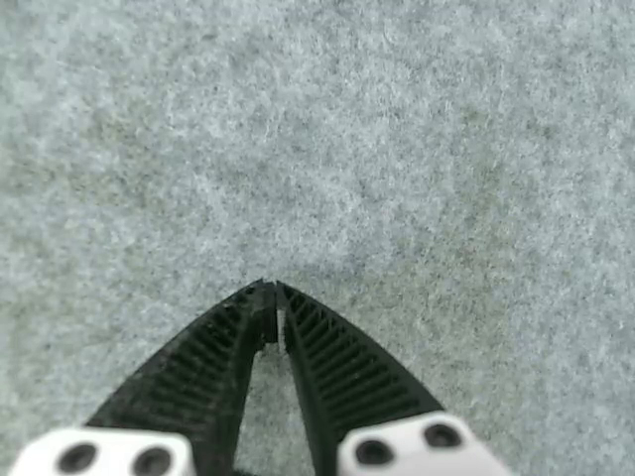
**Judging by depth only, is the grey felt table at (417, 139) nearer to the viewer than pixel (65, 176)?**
No

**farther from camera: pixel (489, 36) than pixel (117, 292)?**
Yes

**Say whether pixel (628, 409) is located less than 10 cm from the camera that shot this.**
No

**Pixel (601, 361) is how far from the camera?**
17.7 cm

